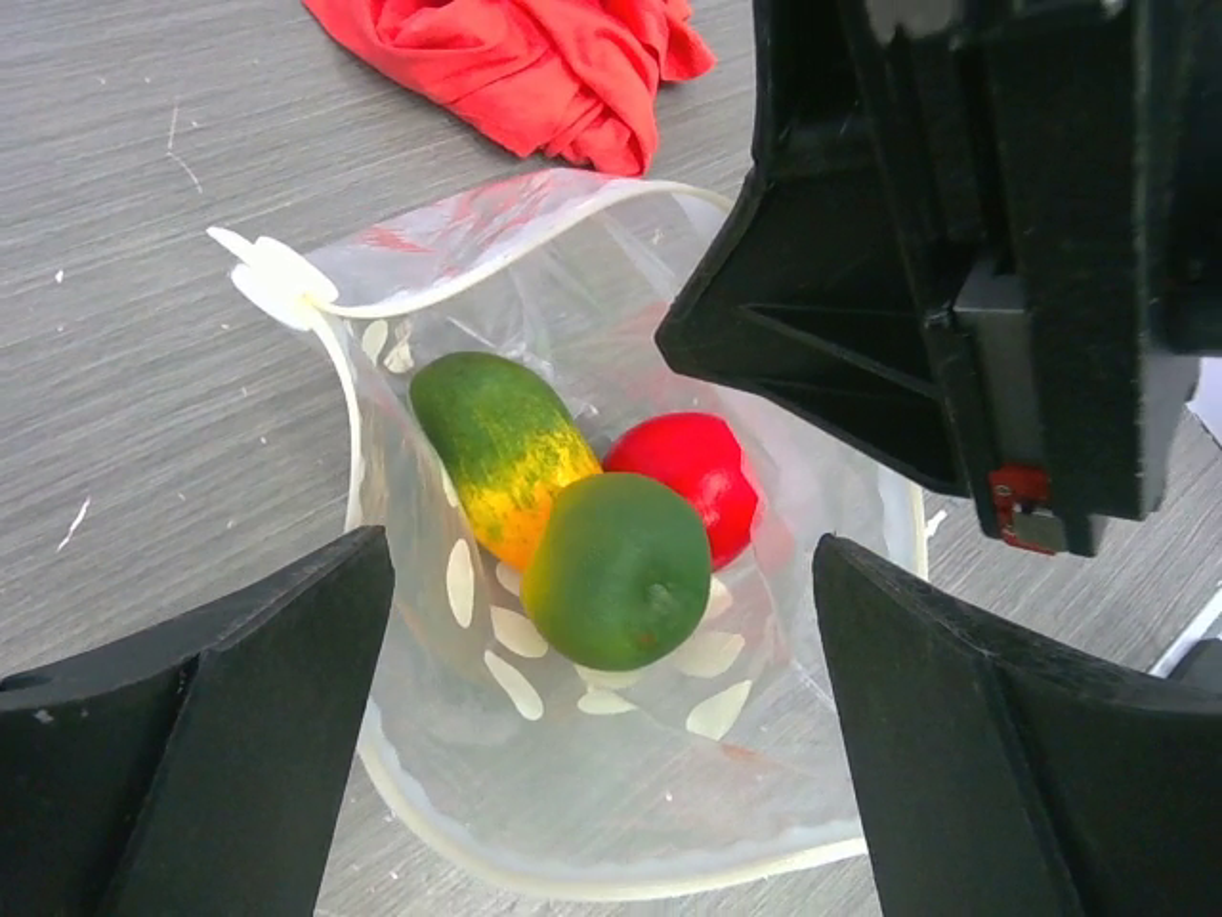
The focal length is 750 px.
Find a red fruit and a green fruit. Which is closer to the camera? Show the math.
Red fruit: at (690, 449), depth ≈ 32.2 cm
Green fruit: at (617, 577), depth ≈ 26.8 cm
Depths: 26.8 < 32.2
Closer to the camera: green fruit
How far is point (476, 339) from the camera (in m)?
0.374
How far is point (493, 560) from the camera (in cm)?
32.2
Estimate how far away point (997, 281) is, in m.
0.082
